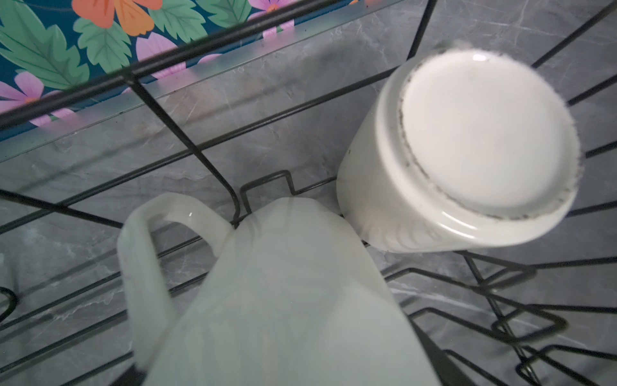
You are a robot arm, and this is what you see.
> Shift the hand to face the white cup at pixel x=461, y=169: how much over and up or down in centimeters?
right by 4.8 centimeters / up by 6.5 centimeters
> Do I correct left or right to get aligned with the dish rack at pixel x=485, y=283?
right
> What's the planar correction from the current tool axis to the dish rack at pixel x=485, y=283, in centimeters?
right by 14.6 centimeters / down by 4.6 centimeters
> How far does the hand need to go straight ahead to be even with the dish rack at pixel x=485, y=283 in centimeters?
5.8 centimeters
